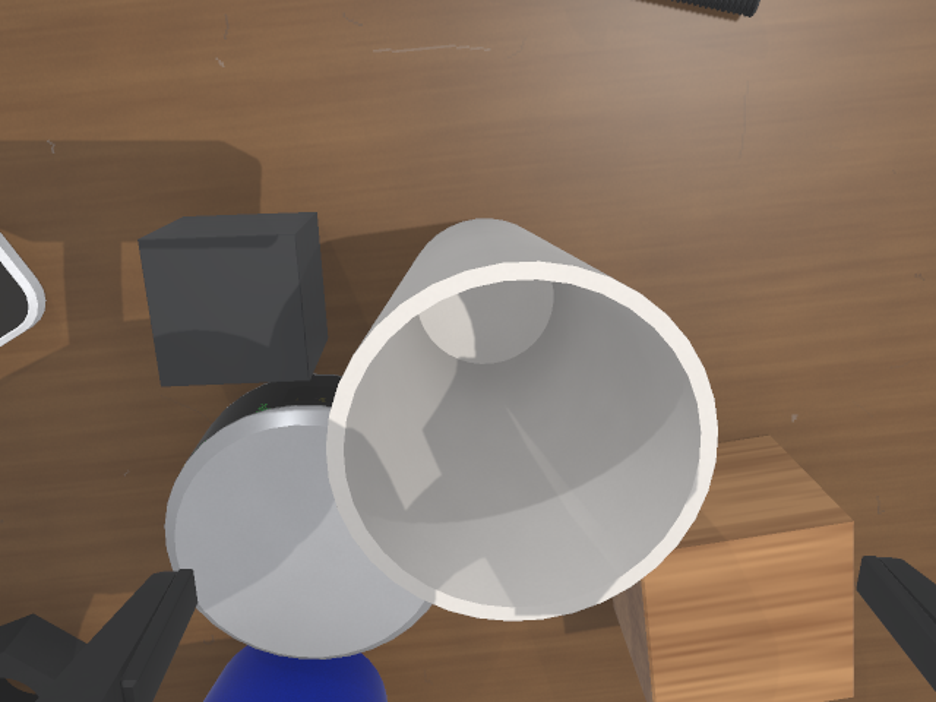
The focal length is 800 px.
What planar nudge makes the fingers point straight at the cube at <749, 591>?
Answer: right: 71mm, then down: 73mm
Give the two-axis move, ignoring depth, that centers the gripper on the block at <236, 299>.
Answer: left: 64mm, then up: 5mm
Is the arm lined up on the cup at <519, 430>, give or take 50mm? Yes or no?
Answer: yes
